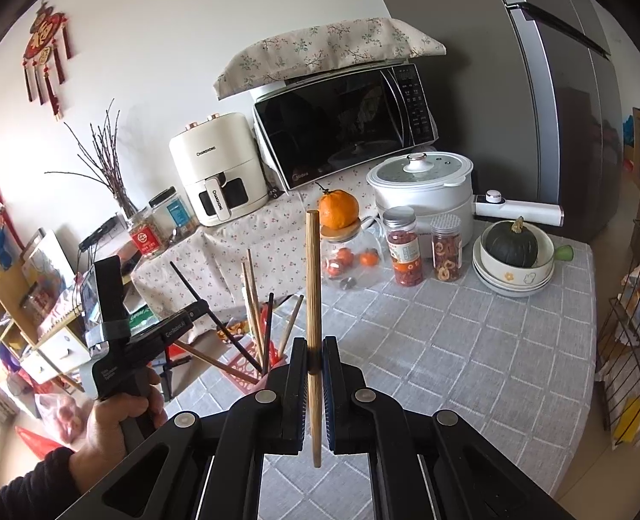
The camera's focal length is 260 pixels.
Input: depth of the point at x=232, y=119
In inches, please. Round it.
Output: 24 inches
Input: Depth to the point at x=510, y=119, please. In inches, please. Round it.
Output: 20 inches
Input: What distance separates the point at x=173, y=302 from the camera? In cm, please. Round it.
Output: 75 centimeters
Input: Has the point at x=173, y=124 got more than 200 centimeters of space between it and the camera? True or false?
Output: false
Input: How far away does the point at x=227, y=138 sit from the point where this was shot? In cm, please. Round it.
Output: 61 centimeters
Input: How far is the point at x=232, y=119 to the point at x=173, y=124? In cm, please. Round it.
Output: 35 centimeters
